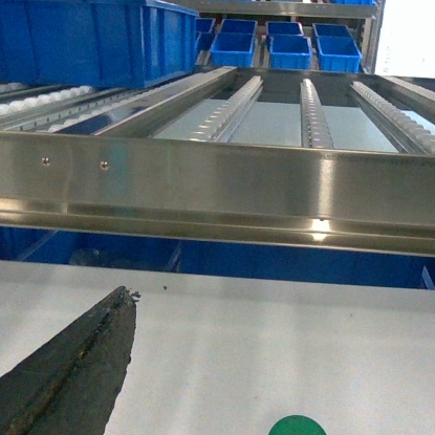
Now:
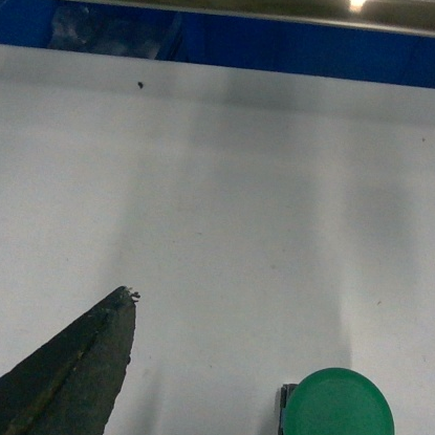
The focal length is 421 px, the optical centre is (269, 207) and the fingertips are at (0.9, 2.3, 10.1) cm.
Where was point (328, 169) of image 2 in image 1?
[289, 335]
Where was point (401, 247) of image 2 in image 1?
[340, 381]
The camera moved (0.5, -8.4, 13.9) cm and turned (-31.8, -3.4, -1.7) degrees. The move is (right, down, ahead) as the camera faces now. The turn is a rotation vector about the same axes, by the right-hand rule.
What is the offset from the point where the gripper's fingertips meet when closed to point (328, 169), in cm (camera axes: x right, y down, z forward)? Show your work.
Same point in image 1: (289, 335)
Lens distortion: small
Without the rotation = (289, 335) rotated by (31.8, 3.4, 1.7) degrees = (314, 96)
Disparity in y = 96 - 169 = -73 px
Pixels from centre = 96 - 207 = -111 px
Depth = (focal length × move down - pixels from centre × move ahead) / disparity = (421 × (-8.4) - (-111) × 13.9) / (-73) = (-3536.4 - (-1542.9)) / (-73) = -1993.5 / (-73) = 27.3 cm
Right of the camera = (x - centre x) × depth / focal length = (328 - 269) × 27.3 / 421 = 3.8 cm
Down from the camera = (y - centre y) × depth / focal length = (169 - 207) × 27.3 / 421 = -2.5 cm
Offset = (right, down, depth) - fingertips = (3.8, -2.5, 27.3) - (0.9, 2.3, 10.1) = (2.9, -4.8, 17.2) cm
Is that point where the fingertips would close? no
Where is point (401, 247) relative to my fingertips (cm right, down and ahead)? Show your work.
Same point in image 1: (340, 381)
Lens distortion: small
Without the rotation = (340, 381) rotated by (31.8, 3.4, 1.7) degrees = (360, 140)
Disparity in y = 140 - 247 = -107 px
Pixels from centre = 140 - 207 = -67 px
Depth = (focal length × move down - pixels from centre × move ahead) / disparity = (421 × (-8.4) - (-67) × 13.9) / (-107) = (-3536.4 - (-931.3)) / (-107) = -2605.1 / (-107) = 24.3 cm
Right of the camera = (x - centre x) × depth / focal length = (401 - 269) × 24.3 / 421 = 7.6 cm
Down from the camera = (y - centre y) × depth / focal length = (247 - 207) × 24.3 / 421 = 2.3 cm
Offset = (right, down, depth) - fingertips = (7.6, 2.3, 24.3) - (0.9, 2.3, 10.1) = (6.7, 0.0, 14.2) cm
Is that point where the fingertips would close? no
